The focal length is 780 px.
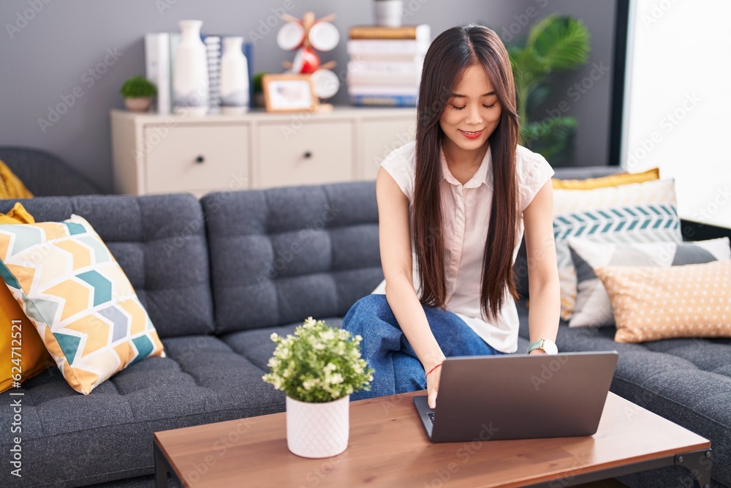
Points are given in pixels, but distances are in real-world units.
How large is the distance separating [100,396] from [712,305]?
5.47 ft

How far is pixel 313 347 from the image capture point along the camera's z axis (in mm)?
1299

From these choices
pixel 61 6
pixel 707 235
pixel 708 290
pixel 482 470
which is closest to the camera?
pixel 482 470

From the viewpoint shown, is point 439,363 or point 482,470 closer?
point 482,470

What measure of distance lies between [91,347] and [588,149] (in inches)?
114

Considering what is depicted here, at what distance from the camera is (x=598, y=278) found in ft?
7.89

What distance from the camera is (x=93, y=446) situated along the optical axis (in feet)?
5.69

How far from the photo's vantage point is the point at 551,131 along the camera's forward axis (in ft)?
12.8

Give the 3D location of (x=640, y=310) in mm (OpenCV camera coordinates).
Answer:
(787, 190, 2236)

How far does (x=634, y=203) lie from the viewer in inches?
102

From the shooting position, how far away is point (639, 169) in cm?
372

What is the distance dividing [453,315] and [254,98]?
2033mm

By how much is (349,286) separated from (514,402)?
1205 mm

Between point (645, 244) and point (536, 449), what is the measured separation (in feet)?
4.17

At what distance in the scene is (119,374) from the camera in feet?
6.54

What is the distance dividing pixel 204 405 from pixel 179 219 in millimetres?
687

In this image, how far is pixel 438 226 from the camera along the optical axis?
183 centimetres

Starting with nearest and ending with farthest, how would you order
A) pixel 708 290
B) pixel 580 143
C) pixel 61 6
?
pixel 708 290 → pixel 61 6 → pixel 580 143

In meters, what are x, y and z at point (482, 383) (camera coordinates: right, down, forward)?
(0.20, 0.24, 1.34)

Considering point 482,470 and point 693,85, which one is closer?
point 482,470

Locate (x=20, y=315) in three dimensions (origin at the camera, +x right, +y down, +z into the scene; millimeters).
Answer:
(-844, 175, 1909)

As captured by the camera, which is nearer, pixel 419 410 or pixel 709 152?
pixel 419 410

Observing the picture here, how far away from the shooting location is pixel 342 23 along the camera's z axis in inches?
150
